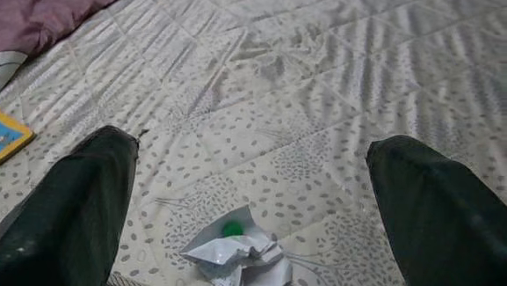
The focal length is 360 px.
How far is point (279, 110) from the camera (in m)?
0.458
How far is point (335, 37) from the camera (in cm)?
57.3
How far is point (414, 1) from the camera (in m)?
0.636
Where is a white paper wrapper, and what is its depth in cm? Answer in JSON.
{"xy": [248, 267], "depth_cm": 29.2}
